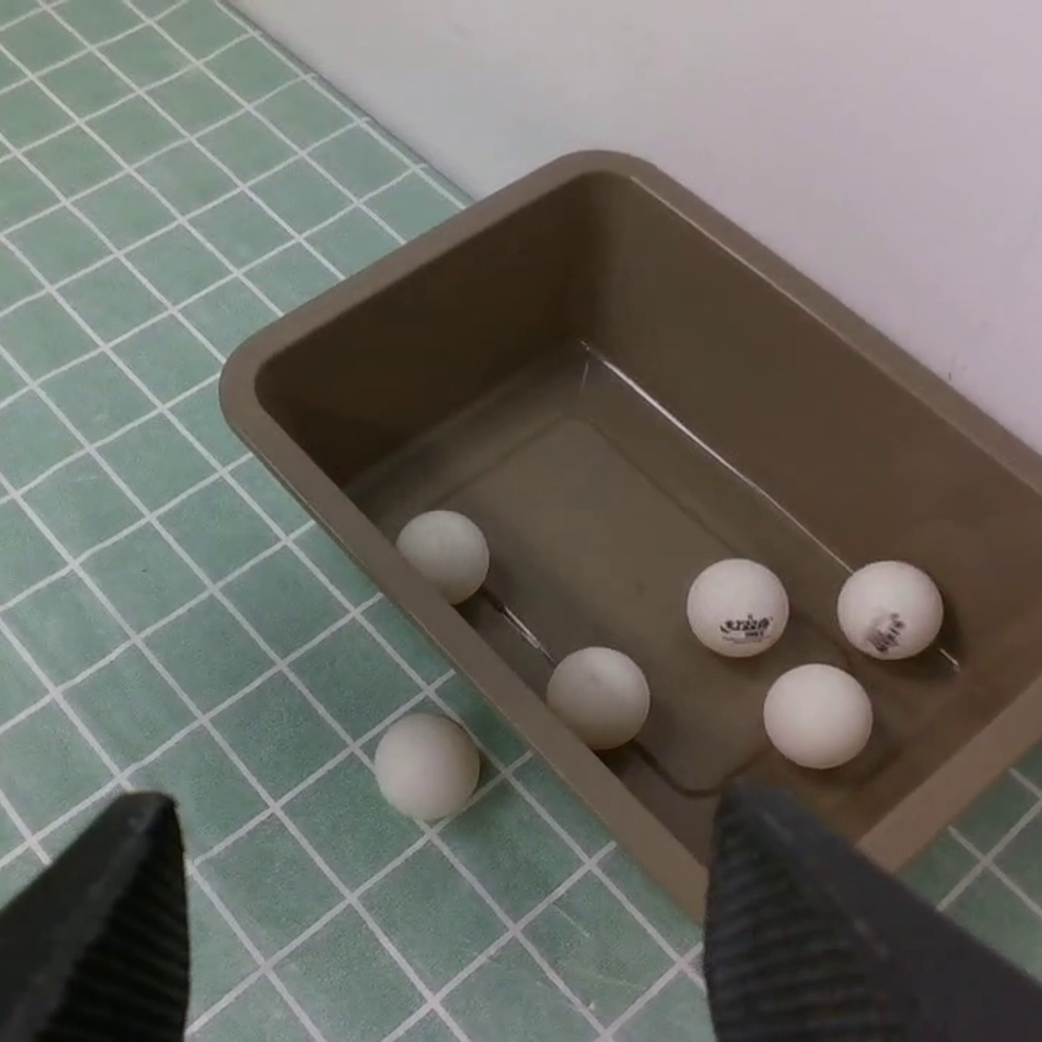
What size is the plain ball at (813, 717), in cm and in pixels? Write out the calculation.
Physical size ≈ 4.0 cm
Opposite edges: (763, 717), (871, 717)
Size in pixels = 871 - 763 = 108 px
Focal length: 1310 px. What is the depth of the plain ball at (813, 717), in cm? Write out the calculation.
Depth = focal length · physical size / size in pixels = 1310 · 4.0 / 108 = 48.5 cm
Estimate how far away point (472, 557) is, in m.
0.533
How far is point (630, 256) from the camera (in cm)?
58.6
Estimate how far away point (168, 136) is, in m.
0.714
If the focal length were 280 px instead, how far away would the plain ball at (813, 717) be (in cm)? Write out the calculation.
Depth = focal length · physical size / size in pixels = 280 · 4.0 / 108 = 10.4 cm
